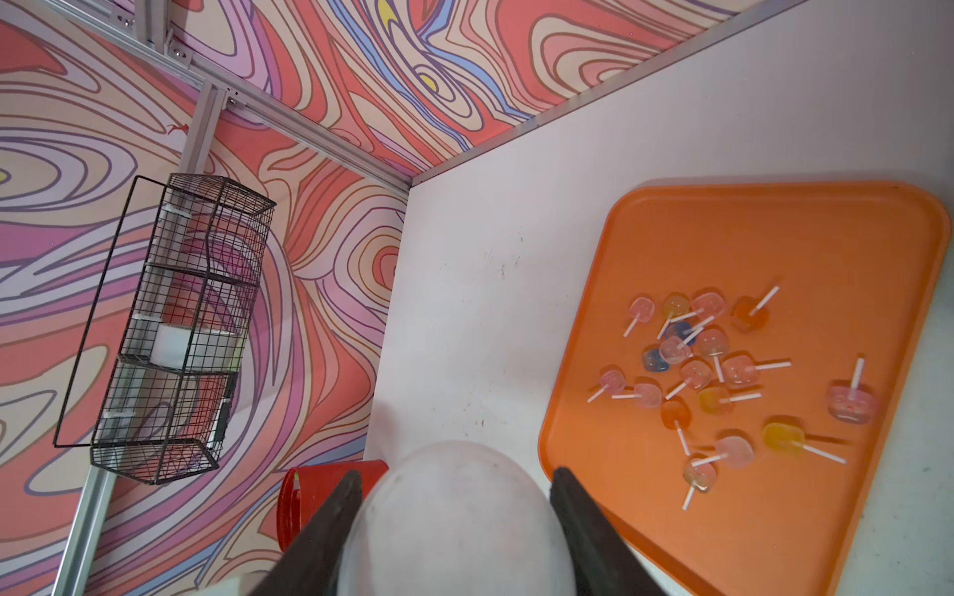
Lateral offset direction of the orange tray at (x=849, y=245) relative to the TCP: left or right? right
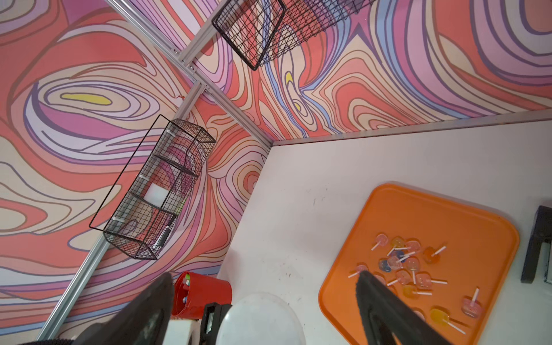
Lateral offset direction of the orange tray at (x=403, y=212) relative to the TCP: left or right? right
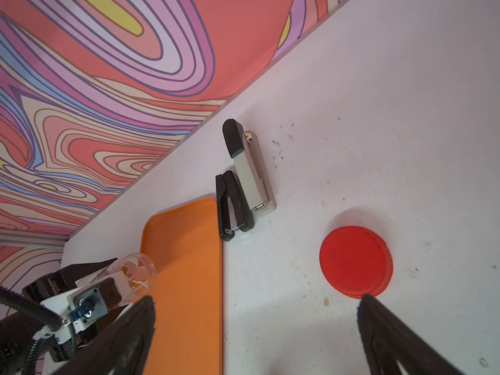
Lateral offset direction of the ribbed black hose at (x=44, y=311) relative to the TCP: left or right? left
